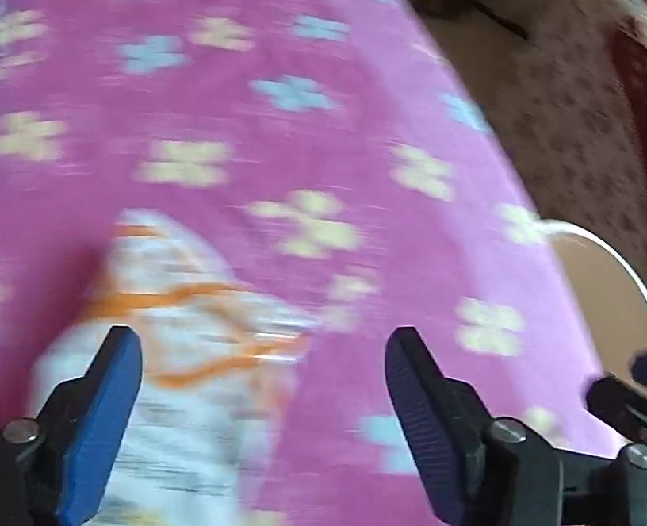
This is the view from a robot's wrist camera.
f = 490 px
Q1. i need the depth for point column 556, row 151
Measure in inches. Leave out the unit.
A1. 33.9

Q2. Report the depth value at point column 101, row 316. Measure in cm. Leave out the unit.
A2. 16.1

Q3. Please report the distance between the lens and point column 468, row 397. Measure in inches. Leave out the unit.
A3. 3.6

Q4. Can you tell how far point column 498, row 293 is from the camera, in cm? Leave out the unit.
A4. 27.4

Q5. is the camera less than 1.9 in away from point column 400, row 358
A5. No

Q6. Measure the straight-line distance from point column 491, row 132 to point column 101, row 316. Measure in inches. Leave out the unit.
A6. 41.1

